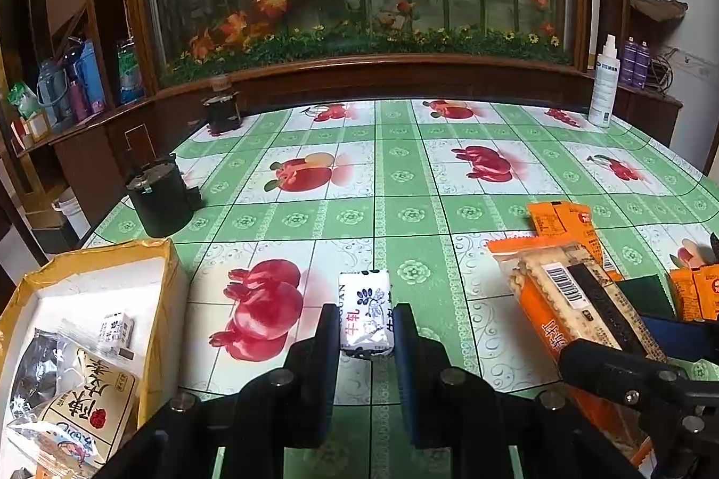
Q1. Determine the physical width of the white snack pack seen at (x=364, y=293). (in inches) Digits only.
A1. 0.7

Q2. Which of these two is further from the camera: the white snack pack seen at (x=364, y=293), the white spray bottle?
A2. white spray bottle

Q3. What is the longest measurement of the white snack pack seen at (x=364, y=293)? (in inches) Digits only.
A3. 1.3

